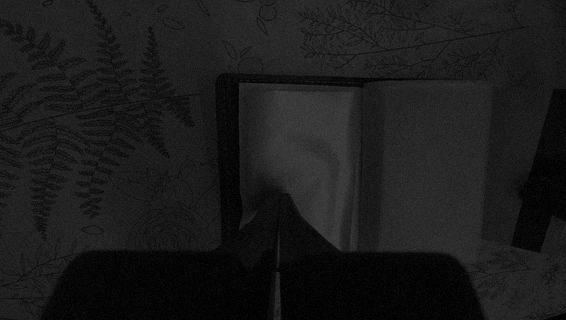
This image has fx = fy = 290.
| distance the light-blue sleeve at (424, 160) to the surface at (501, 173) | 46 mm |
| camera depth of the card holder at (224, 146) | 142 mm |
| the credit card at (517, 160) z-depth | 149 mm |
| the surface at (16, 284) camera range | 132 mm |
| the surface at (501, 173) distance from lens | 153 mm |
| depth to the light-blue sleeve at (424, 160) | 147 mm |
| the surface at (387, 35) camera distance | 159 mm |
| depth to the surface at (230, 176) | 142 mm |
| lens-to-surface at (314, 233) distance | 93 mm |
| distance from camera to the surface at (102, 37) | 129 mm |
